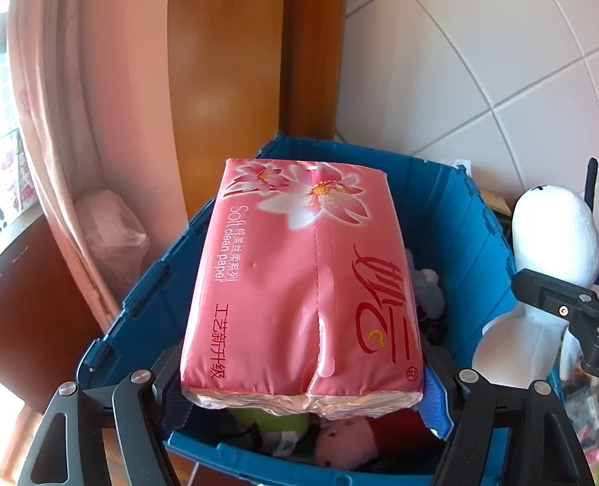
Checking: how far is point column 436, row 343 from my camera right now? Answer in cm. 39.4 cm.
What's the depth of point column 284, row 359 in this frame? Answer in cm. 7.2 cm.
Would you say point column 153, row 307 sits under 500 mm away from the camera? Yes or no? Yes.
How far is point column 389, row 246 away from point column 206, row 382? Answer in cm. 7.8 cm.
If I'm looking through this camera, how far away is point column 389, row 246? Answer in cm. 10.0 cm.
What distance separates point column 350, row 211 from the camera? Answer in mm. 107 mm.
